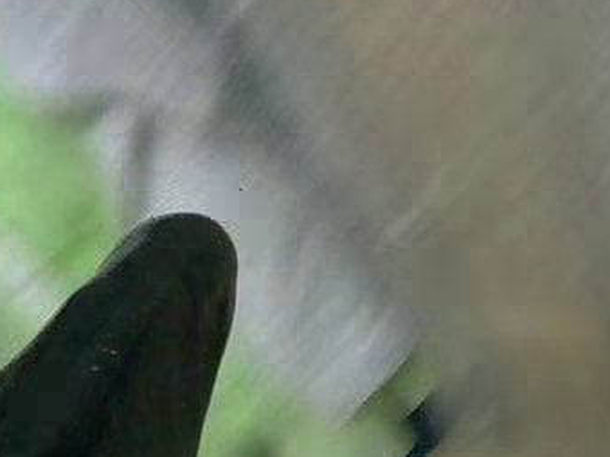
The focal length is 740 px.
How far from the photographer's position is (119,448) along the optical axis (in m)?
0.07

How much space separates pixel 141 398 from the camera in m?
0.07

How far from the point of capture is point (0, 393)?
0.07m

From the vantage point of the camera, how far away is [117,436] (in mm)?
67
